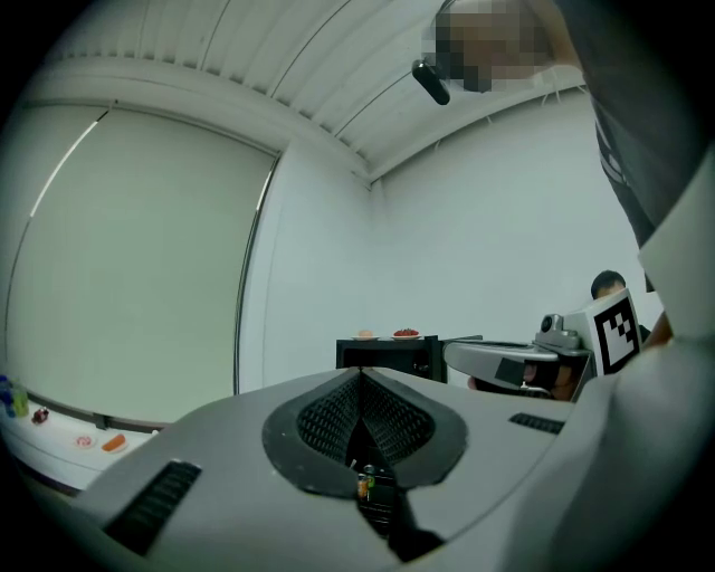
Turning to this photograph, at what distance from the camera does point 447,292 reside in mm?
1143

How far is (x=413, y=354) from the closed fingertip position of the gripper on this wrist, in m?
0.560

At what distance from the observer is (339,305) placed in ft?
3.887

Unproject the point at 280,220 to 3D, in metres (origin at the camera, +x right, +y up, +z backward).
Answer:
(-0.495, 0.421, -0.990)

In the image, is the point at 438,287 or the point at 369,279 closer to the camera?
the point at 438,287

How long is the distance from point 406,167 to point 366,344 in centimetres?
183.4

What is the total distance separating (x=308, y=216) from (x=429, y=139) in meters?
1.343

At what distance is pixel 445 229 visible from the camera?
1.207 meters

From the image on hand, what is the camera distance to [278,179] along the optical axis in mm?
1018

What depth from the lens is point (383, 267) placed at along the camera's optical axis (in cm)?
154.9

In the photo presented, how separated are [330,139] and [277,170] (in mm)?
729

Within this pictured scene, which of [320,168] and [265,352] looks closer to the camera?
[265,352]

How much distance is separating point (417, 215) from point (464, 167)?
1.948 ft

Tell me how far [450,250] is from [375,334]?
90.0 centimetres

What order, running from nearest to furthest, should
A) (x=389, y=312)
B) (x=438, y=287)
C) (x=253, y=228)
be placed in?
(x=253, y=228) → (x=438, y=287) → (x=389, y=312)

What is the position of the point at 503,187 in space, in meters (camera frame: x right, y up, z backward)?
(1.051, 0.718, -0.893)

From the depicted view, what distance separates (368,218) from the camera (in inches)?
65.66

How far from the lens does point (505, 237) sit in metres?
0.888

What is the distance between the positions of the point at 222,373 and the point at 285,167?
1456 mm

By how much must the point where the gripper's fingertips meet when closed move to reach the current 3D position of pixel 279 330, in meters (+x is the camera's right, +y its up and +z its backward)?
(-0.437, -0.189, -0.751)

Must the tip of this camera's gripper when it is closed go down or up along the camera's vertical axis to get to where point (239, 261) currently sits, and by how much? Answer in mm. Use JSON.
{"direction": "up", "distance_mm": 205}

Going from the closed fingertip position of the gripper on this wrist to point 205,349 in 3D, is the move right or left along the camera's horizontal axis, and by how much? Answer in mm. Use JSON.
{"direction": "left", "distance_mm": 840}

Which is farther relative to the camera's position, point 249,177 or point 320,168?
point 320,168

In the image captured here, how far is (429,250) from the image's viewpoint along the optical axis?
4.208ft

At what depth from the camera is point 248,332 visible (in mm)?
732

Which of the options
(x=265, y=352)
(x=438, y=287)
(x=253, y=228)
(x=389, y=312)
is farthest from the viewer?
(x=389, y=312)

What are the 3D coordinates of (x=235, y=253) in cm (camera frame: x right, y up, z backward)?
(-77.8, 20.9, -92.2)
